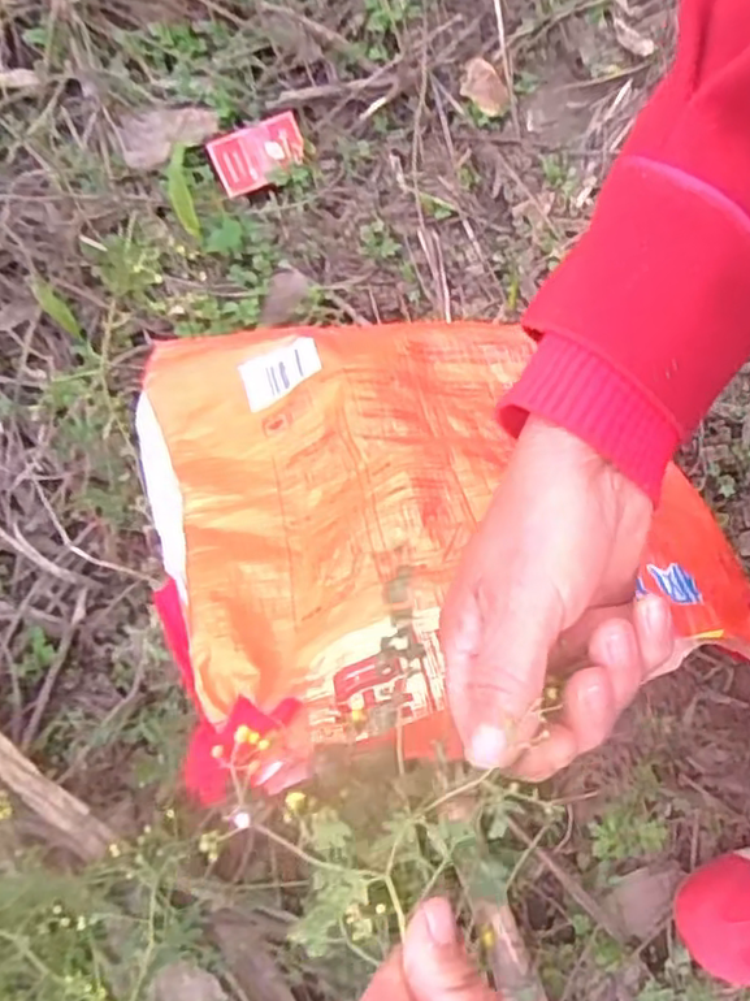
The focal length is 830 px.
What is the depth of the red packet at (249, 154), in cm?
77.7
